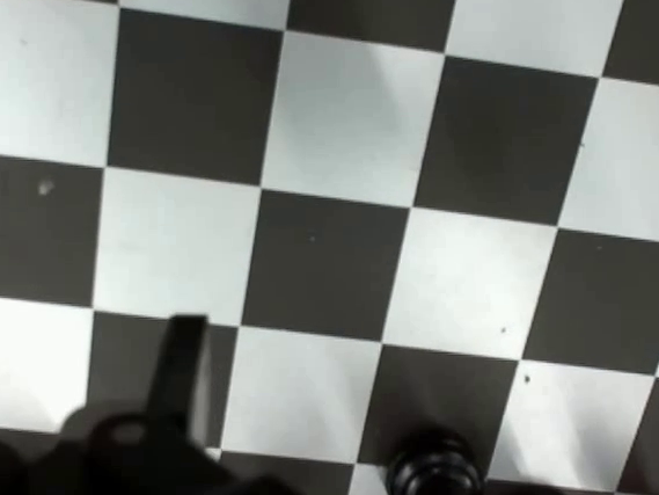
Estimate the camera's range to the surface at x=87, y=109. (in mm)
208 mm.
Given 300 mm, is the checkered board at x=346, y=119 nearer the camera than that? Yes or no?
Yes.
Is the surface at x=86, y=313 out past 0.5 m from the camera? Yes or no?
No.
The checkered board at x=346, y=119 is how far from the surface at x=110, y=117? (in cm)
5.9 cm.
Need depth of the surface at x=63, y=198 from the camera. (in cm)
21.5 cm.
